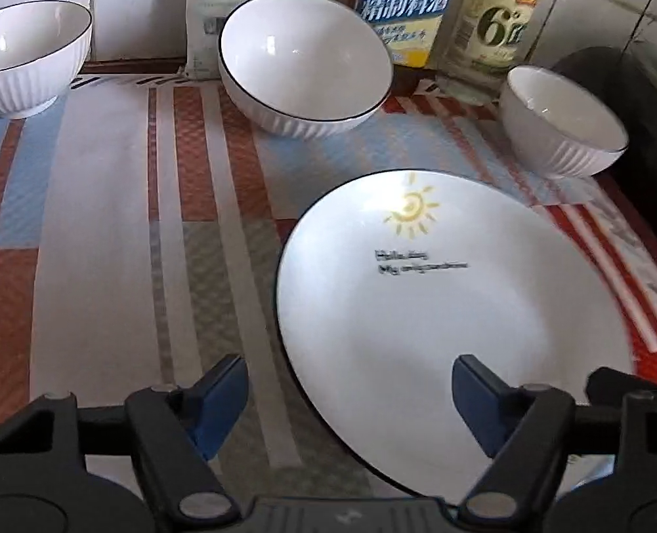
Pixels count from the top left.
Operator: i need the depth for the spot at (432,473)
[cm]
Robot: ~20.3cm
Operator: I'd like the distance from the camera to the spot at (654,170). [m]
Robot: ~0.371m
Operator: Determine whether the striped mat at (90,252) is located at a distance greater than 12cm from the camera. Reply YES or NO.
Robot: YES
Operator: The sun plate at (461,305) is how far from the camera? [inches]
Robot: ~10.6in
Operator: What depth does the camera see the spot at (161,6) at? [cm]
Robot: ~34.4cm
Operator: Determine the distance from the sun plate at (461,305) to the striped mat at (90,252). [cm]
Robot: ~20.7cm
